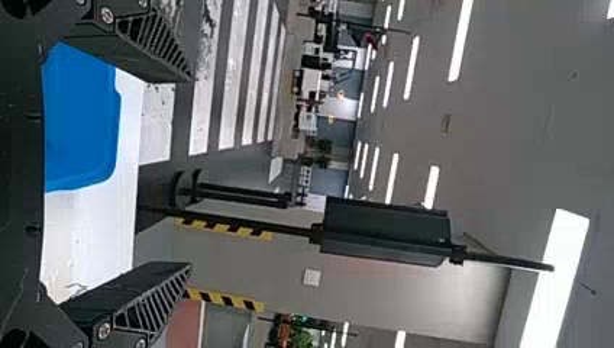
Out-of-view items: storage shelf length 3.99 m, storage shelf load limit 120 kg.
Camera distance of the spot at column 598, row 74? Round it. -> About 1.9m.
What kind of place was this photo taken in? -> A large indoor workspace
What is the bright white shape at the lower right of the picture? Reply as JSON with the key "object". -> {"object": "ceiling light"}
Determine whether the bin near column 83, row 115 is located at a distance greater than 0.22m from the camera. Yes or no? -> Yes.
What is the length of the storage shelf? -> The storage shelf is 3.99 m long.
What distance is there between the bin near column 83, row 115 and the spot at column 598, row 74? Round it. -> About 2.6m.
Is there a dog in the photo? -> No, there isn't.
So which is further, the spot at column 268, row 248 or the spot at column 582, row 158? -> The spot at column 268, row 248.
